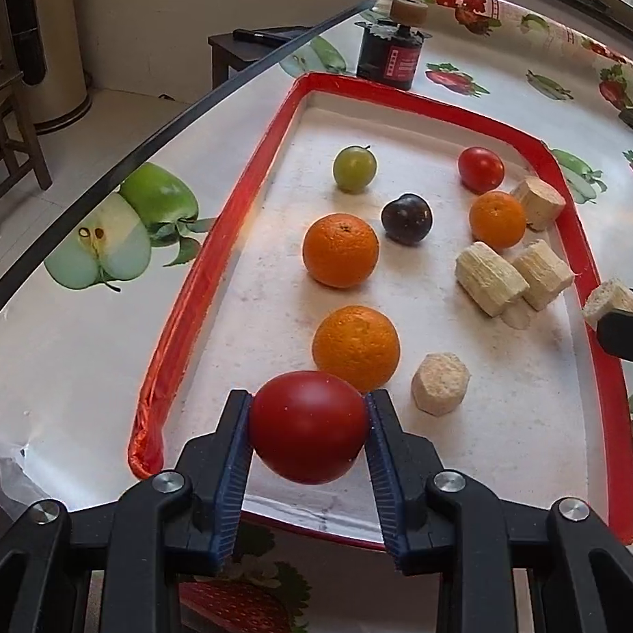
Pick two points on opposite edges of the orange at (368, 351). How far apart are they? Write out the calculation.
Actual size ~ 3.5 cm
Endpoints: (319, 324), (397, 367)
Size in the image = sqrt((397 - 319)**2 + (367 - 324)**2) = 89 px
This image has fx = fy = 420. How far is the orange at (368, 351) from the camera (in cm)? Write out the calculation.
Depth = focal length * actual size / size in the image = 420 * 3.5 / 89 = 16.5 cm
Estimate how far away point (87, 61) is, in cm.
165.2
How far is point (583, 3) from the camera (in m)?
0.858
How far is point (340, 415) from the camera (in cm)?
10.1
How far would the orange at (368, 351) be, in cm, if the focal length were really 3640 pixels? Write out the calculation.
Depth = focal length * actual size / size in the image = 3640 * 3.5 / 89 = 143.1 cm
